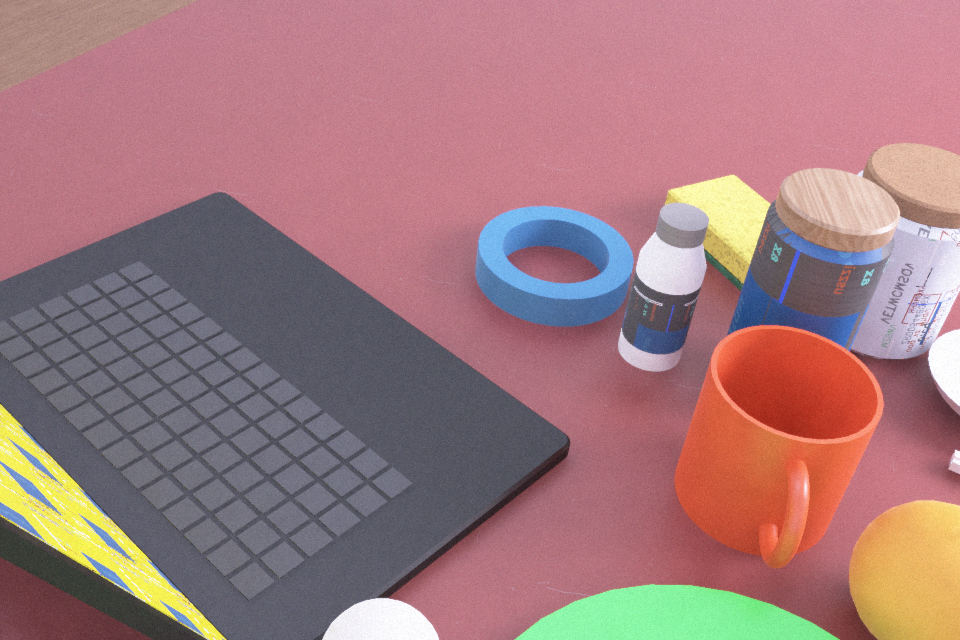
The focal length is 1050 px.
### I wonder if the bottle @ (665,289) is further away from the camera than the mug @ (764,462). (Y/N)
Y.

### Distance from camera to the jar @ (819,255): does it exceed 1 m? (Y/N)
N.

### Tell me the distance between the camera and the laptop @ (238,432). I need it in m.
That's 0.596 m.

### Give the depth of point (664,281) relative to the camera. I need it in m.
About 0.642 m from the camera.

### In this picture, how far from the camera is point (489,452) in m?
0.603 m or so.

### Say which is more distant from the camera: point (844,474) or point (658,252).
Point (658,252).

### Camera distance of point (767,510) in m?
About 0.556 m.

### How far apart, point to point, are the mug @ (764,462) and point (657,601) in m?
Approximately 0.089 m.

